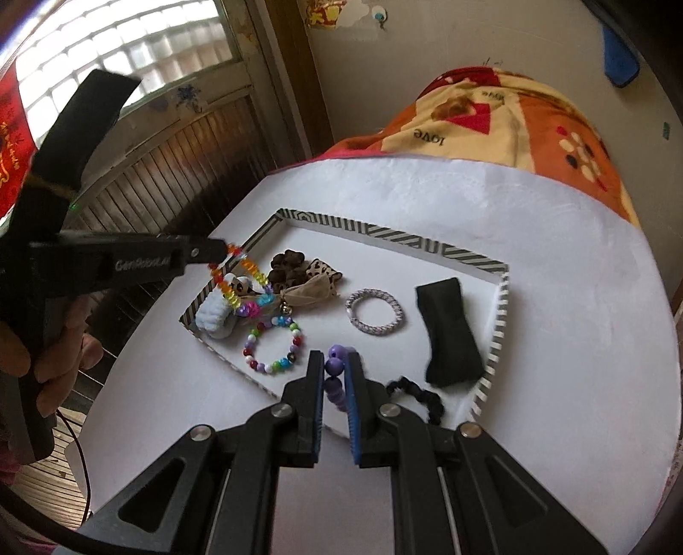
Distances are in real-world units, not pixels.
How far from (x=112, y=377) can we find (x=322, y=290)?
370 mm

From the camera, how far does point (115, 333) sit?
1.290 ft

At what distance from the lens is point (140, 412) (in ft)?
0.833

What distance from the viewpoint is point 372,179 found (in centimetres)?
37.6

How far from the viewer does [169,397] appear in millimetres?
263

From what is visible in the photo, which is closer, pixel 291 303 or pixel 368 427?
pixel 368 427

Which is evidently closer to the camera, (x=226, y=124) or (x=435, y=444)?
(x=435, y=444)

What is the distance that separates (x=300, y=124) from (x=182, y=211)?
41.8 cm

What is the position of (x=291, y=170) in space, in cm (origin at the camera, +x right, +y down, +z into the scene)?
(-7.4, -23.7, 46.9)

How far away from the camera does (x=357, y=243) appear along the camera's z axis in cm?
35.2

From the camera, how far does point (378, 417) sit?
7.3 cm

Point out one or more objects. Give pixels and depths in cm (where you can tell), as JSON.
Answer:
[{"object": "lilac braided band", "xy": [373, 311]}, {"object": "purple bead bracelet", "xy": [334, 375]}, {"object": "black fabric bow", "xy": [450, 337], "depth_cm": 21.5}, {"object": "white table", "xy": [555, 264]}, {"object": "striped tray", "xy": [431, 245], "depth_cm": 28.7}, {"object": "black scrunchie", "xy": [420, 397], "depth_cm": 21.0}]

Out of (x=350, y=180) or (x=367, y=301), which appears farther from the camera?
(x=350, y=180)

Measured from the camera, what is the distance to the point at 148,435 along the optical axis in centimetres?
23.2

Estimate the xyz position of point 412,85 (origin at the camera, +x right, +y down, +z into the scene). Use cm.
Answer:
(21.1, -52.7, 49.1)

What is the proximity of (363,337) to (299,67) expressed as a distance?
0.723 meters

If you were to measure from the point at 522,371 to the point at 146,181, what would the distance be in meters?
0.640

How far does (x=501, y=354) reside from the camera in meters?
0.219
